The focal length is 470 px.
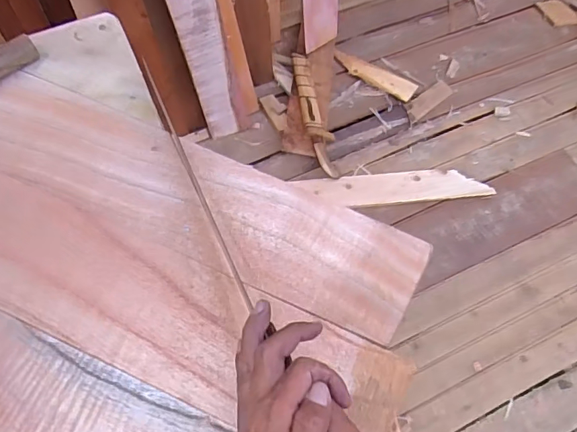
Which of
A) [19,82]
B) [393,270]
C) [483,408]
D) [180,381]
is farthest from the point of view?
[483,408]

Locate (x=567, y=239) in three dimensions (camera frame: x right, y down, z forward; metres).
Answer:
(0.813, 0.068, 1.390)

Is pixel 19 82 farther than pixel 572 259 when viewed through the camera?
No

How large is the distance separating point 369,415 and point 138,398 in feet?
0.667

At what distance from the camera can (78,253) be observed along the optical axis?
461mm

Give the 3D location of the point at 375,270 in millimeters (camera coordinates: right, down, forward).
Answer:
(88, 55, 481)

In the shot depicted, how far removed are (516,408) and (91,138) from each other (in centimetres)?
115.4

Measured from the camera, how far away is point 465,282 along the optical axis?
1.305 metres

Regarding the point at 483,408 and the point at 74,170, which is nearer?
the point at 74,170

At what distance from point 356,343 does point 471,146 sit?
1.210 meters

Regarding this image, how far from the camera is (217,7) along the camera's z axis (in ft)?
3.768

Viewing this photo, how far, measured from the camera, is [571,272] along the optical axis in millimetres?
1334

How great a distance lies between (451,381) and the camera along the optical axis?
1187 millimetres

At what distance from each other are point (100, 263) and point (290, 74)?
1.224m

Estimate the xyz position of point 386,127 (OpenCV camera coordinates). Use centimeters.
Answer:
(31.0, -28.0, 150.5)

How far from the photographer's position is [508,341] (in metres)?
1.234

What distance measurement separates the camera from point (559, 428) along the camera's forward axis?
114.6cm

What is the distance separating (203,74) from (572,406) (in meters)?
1.254

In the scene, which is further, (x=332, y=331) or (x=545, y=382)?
(x=545, y=382)

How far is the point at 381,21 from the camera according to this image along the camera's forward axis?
168.9cm

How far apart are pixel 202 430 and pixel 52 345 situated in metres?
0.155

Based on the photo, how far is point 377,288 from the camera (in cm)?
47.2

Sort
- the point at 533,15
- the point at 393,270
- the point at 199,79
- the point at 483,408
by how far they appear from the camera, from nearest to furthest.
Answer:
the point at 393,270, the point at 483,408, the point at 199,79, the point at 533,15
